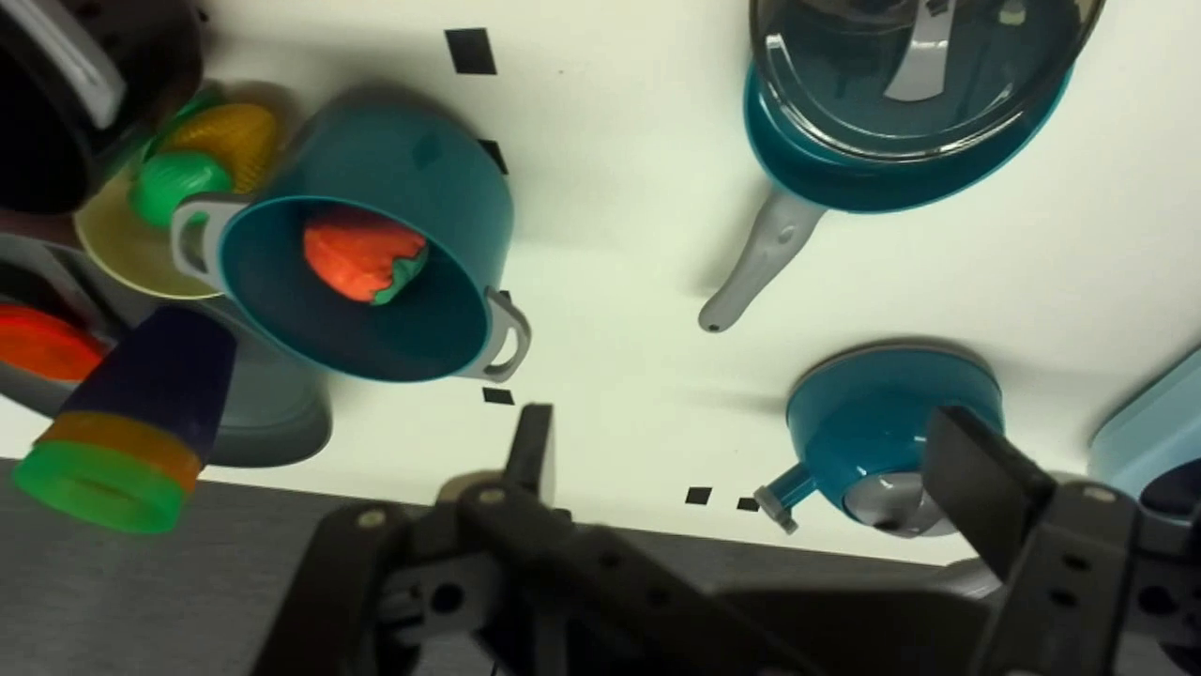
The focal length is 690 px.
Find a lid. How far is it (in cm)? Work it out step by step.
Location: (898, 76)
Opposite edges: (763, 80), (1061, 80)
Apparent size = 1061 - 763 = 298 px
Actual size ≈ 10.6 cm
Distance = focal length · actual size / apparent size = 690 · 10.6 / 298 = 24.5 cm
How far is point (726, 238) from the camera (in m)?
0.35
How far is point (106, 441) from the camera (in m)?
0.35
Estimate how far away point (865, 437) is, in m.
0.39
